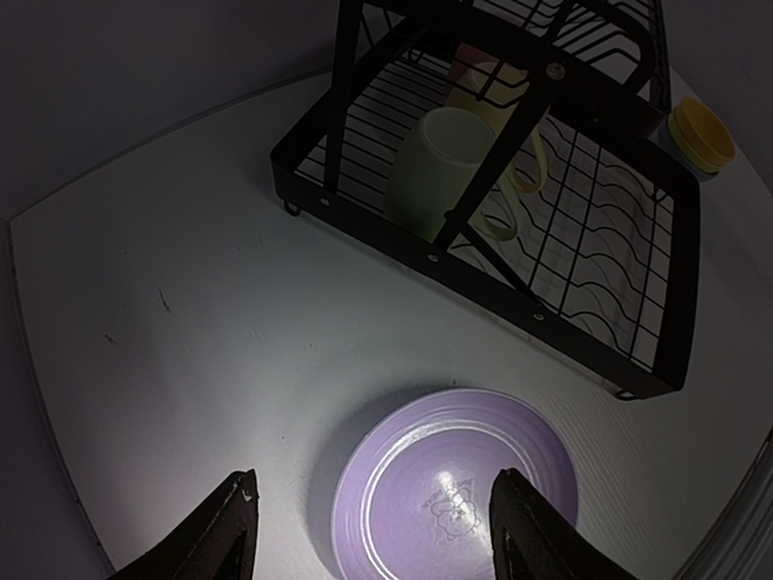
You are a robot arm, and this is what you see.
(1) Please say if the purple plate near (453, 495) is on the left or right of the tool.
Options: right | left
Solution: right
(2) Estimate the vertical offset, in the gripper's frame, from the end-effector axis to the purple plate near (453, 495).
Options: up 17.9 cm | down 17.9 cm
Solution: down 17.9 cm
